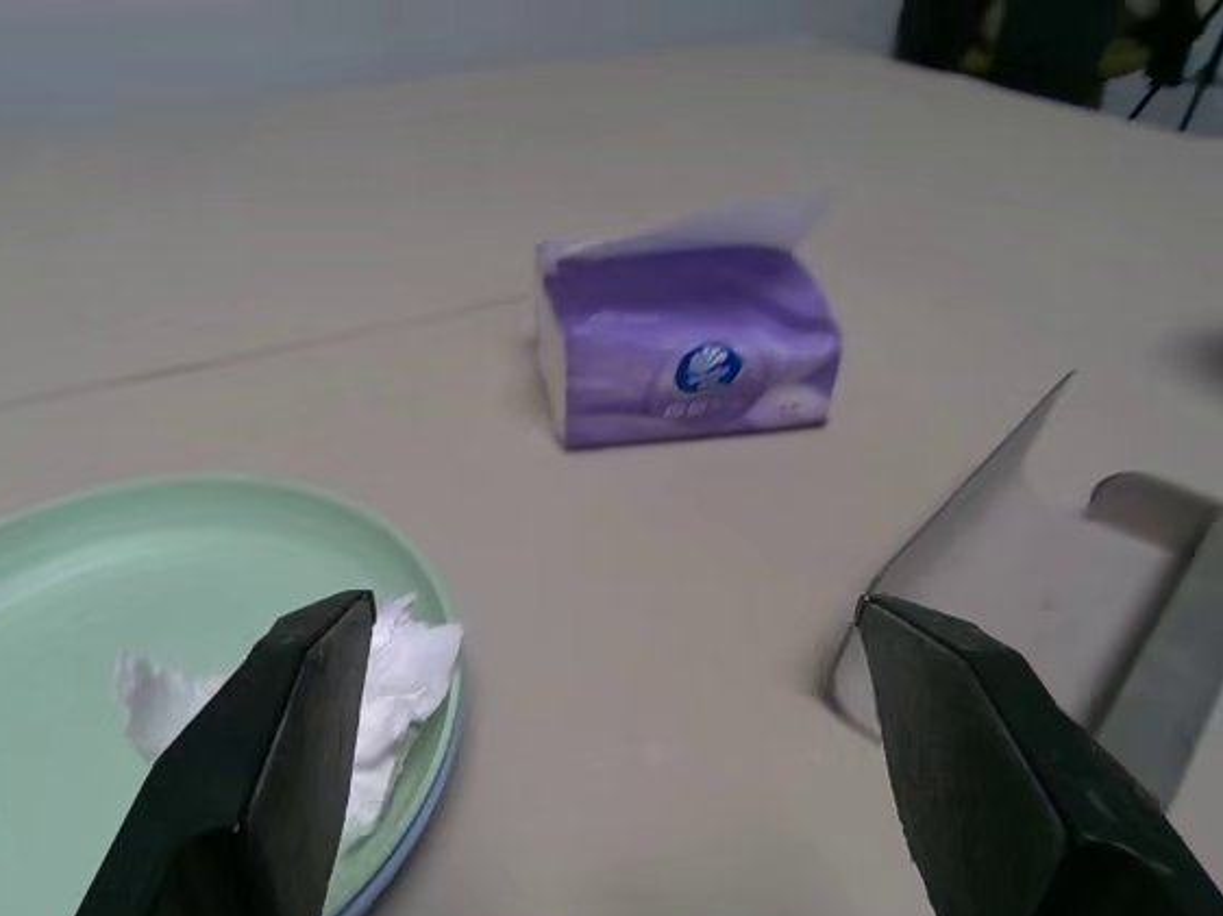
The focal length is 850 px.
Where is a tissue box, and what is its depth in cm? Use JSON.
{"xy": [686, 344], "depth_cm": 33.4}
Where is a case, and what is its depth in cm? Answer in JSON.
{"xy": [1058, 571], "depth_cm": 29.6}
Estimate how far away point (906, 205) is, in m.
0.58
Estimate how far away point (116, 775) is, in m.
0.23
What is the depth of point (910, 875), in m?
0.21
